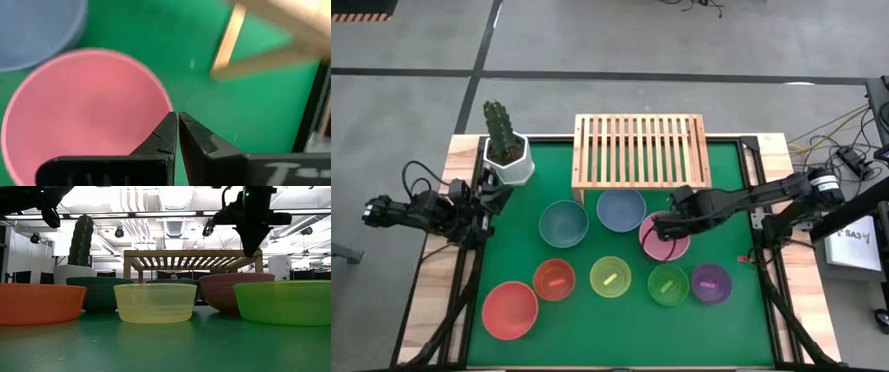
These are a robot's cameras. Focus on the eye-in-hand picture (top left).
1. How far is the shelf leg @ [229, 36] displaced vertically from the end effector's aim, in the end effector frame?
a: 4.7 centimetres up
b: 4.7 centimetres down
a
2. How far is the blue bowl @ [36, 31] displaced vertically from the end effector's aim, in the end effector frame?
a: 5.4 centimetres down
b: 5.4 centimetres up
b
3. How far left/right must the TCP travel to sit in line with the blue bowl @ [36, 31]?
a: 18.1 centimetres right
b: 18.1 centimetres left
b
4. Estimate how far the shelf leg @ [229, 36] sits to the left or right of the gripper tips.
a: 8.7 centimetres left
b: 8.7 centimetres right
b
5. How far off is the blue bowl @ [36, 31] from whoever took this picture?
a: 46.8 centimetres
b: 22.2 centimetres
c: 5.0 centimetres
d: 10.5 centimetres
b
6. What is the depth gap between the gripper fingertips and the shelf leg @ [229, 36], along the approach direction only?
a: 8.8 centimetres
b: 17.1 centimetres
b
